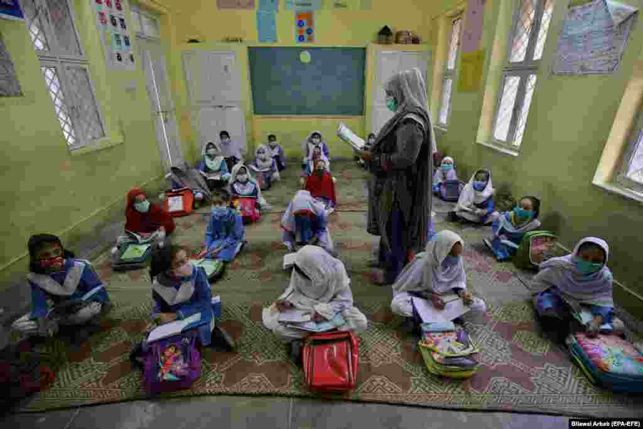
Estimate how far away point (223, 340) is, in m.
2.482
